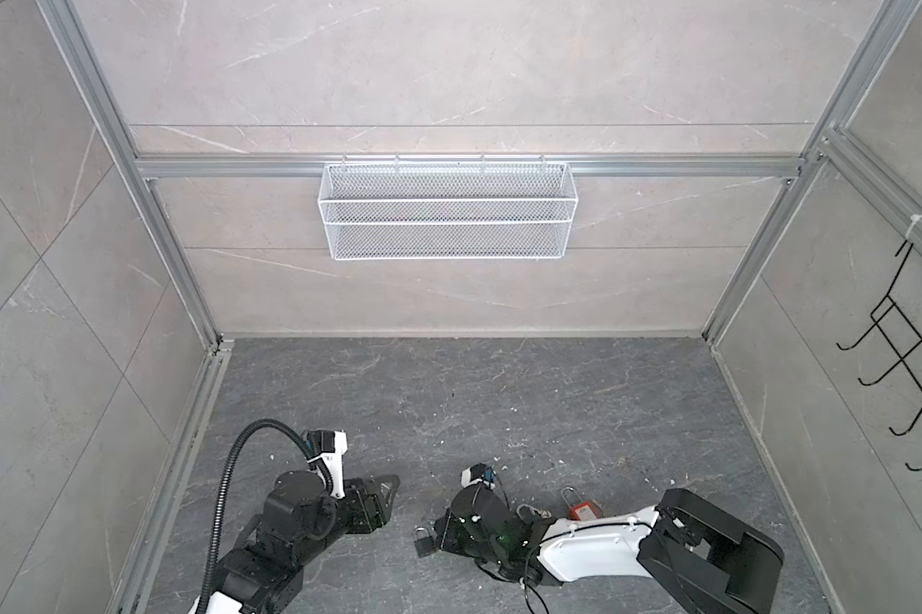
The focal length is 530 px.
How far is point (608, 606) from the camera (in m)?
0.848
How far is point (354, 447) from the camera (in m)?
1.039
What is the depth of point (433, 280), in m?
1.156
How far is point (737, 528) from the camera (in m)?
0.510
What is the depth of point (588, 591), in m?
0.863
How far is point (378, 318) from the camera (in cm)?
124.4
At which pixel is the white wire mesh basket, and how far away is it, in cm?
(371, 218), 102.3 cm
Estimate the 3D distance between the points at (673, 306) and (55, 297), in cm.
119.5
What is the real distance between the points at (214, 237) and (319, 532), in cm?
72.3
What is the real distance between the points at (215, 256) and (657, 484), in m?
0.996
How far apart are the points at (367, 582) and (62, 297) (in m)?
0.643
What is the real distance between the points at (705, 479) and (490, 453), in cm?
40.9
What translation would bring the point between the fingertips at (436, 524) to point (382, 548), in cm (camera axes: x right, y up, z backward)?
-9.3, -3.9, 0.9
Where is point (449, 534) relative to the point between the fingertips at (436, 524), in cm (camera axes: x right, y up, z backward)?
2.1, 1.4, 10.3
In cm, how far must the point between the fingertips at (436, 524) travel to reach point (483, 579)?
11.9
